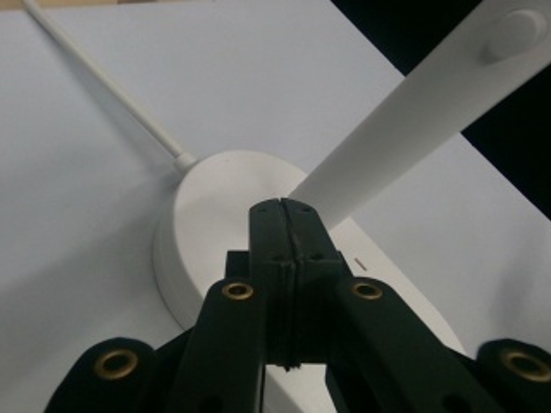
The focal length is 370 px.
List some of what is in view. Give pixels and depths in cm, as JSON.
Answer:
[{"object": "stem", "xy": [415, 112], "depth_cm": 10.7}]

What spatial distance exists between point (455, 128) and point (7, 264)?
15.9 cm

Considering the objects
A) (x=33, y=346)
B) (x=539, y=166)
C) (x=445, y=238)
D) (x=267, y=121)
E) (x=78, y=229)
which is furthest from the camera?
(x=539, y=166)

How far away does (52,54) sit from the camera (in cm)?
19.6

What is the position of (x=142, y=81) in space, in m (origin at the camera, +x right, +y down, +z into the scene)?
(-0.082, -0.076, 0.221)

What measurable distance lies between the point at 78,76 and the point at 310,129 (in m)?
0.163

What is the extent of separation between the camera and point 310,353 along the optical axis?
7.9 centimetres

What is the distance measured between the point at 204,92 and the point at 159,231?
124 millimetres

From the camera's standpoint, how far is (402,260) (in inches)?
10.21

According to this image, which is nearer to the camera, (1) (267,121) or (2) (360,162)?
(2) (360,162)

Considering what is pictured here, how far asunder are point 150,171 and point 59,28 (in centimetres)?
10.2

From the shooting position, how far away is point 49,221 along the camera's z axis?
5.84 inches

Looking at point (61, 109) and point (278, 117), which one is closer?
point (61, 109)

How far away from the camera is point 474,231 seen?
33.3cm

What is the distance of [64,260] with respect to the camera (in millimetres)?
144

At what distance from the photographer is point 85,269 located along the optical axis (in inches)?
5.75

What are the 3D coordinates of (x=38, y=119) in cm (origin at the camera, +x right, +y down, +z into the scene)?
(-11.5, -4.2, 17.1)

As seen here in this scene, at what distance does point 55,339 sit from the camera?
12.8 centimetres
